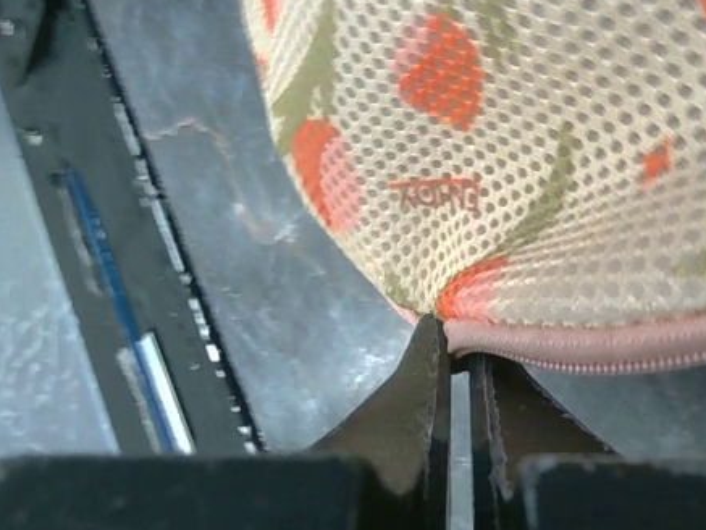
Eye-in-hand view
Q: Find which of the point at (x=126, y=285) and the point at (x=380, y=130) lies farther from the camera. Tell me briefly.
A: The point at (x=126, y=285).
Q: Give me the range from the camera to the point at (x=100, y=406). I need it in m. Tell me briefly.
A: 0.37 metres from the camera.
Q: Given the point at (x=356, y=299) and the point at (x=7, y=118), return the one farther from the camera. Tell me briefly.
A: It would be the point at (x=7, y=118).
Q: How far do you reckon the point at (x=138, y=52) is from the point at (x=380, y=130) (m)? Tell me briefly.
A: Straight line: 0.20 metres.
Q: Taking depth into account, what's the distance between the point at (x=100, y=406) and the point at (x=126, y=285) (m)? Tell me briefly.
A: 0.08 metres or so.
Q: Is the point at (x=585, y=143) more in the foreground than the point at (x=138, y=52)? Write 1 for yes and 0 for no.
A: 1
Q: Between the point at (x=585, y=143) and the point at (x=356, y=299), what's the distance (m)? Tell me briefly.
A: Close to 0.11 metres.
